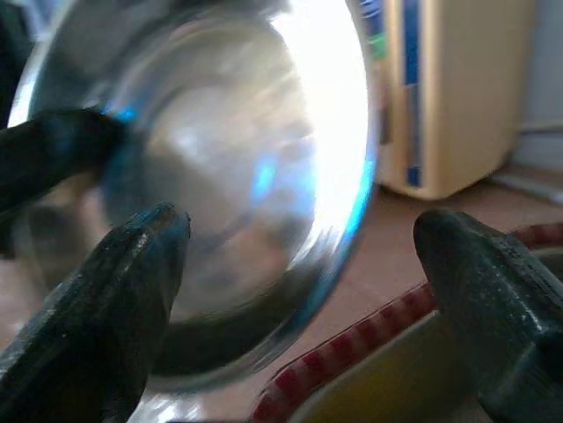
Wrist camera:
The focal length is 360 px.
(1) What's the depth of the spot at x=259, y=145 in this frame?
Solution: Roughly 13.4 centimetres.
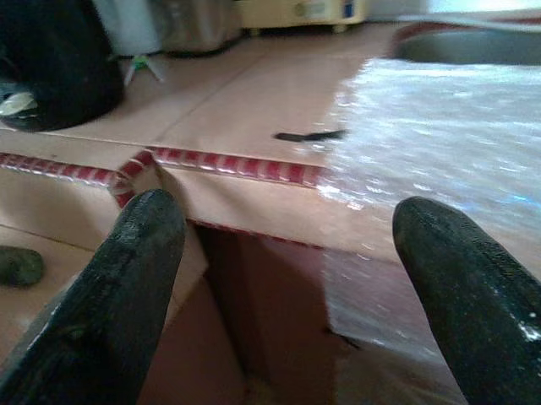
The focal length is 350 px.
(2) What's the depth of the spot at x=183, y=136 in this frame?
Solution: Roughly 34.5 centimetres.
